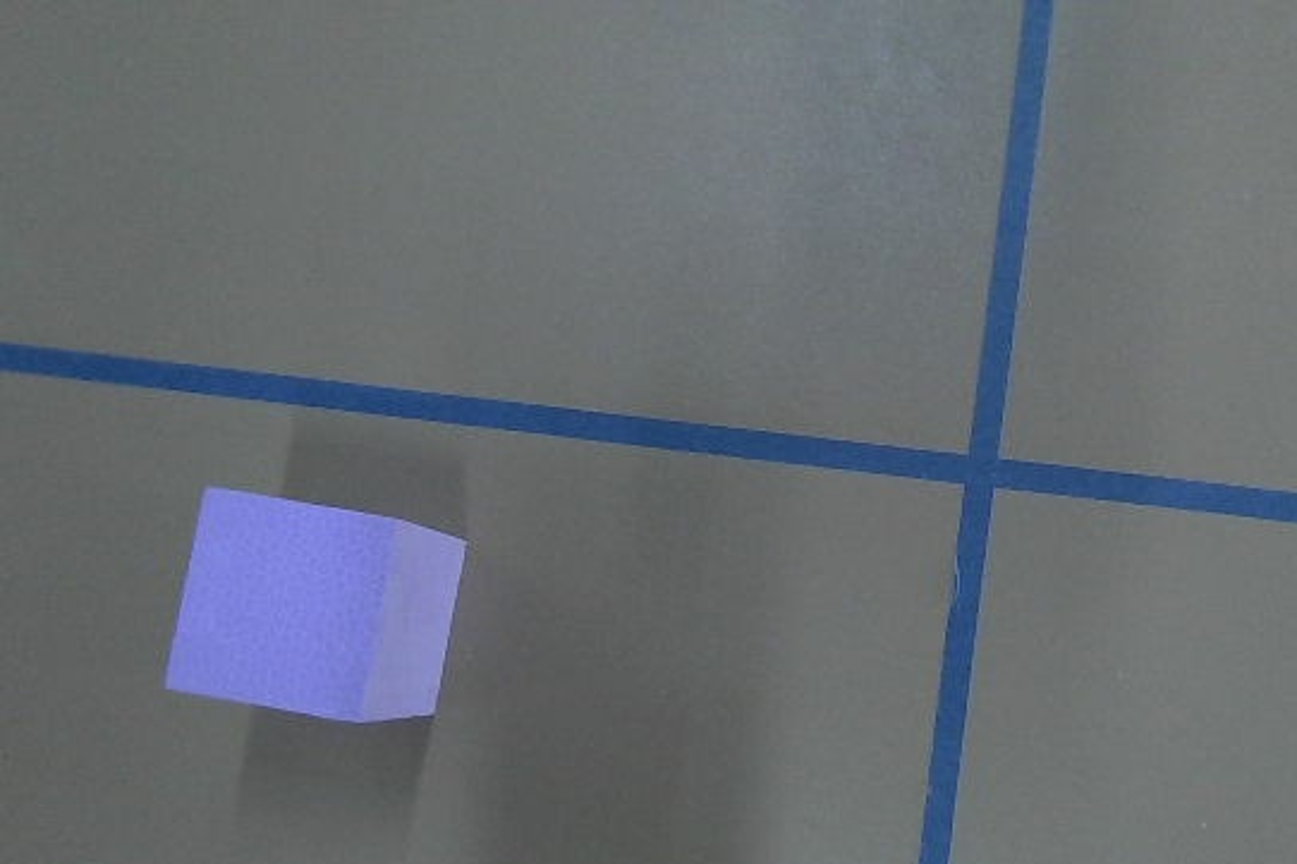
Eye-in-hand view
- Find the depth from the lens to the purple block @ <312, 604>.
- Approximately 12.7 inches
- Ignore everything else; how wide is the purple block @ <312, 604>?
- Approximately 3.2 inches
